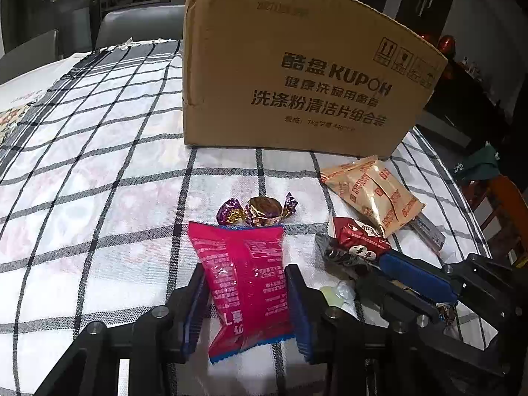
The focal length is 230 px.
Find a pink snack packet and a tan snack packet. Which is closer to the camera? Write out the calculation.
Pink snack packet: at (242, 262), depth ~ 10.4 cm
Tan snack packet: at (363, 183), depth ~ 15.8 cm
Depths: 10.4 < 15.8
Closer to the camera: pink snack packet
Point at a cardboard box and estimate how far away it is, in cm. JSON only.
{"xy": [287, 63], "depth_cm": 13.2}
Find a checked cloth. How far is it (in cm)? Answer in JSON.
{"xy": [71, 226], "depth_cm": 13.0}
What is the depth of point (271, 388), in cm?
9.6
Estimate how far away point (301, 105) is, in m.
0.165
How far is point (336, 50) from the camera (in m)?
0.122
